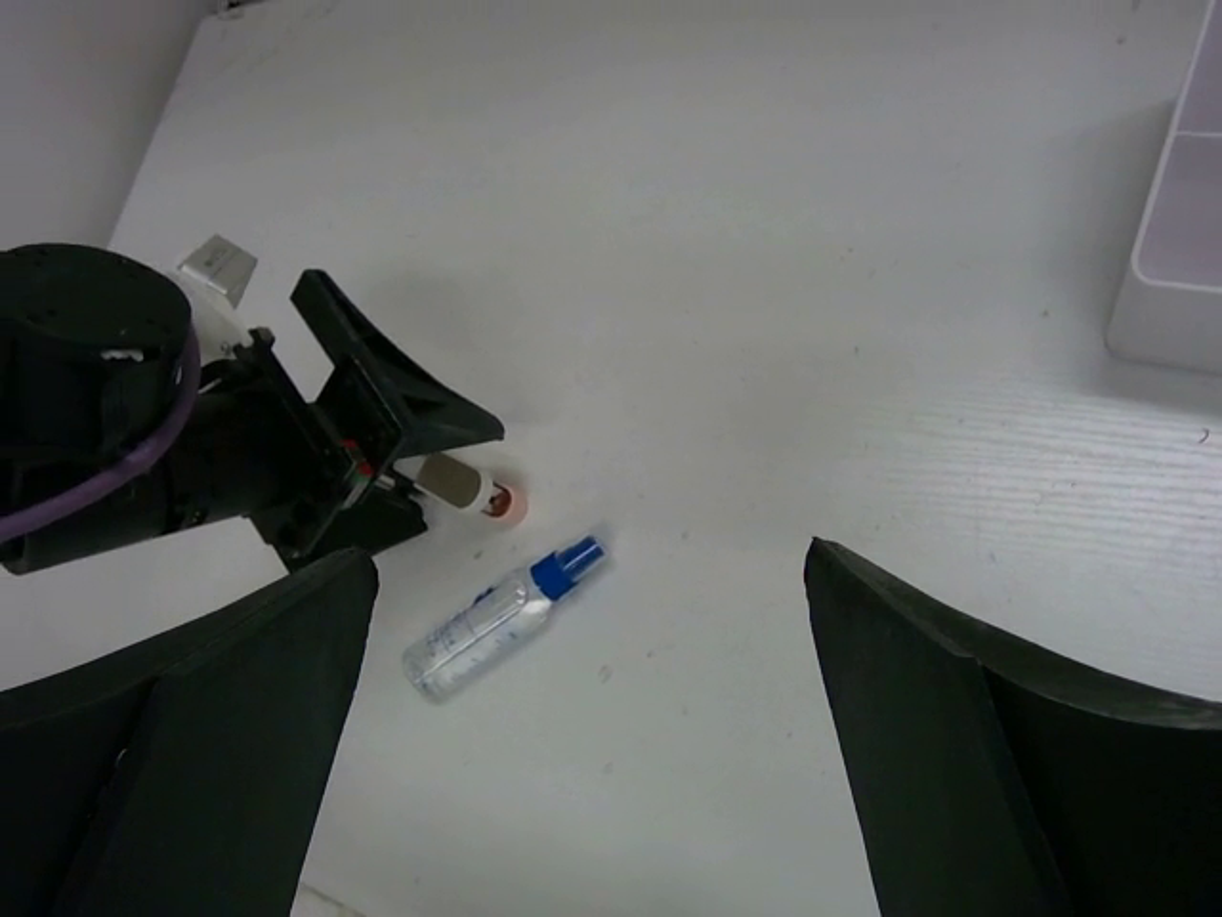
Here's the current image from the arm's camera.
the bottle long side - 129 millimetres
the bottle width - 32 millimetres
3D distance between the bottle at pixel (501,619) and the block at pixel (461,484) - 78 millimetres
